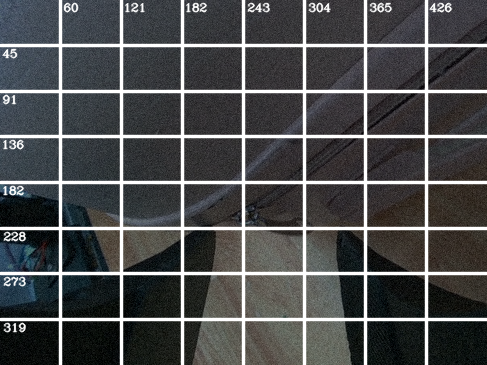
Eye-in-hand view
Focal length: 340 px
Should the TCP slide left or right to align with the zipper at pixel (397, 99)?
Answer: Right
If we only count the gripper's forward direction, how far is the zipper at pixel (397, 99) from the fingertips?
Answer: 1.0 cm
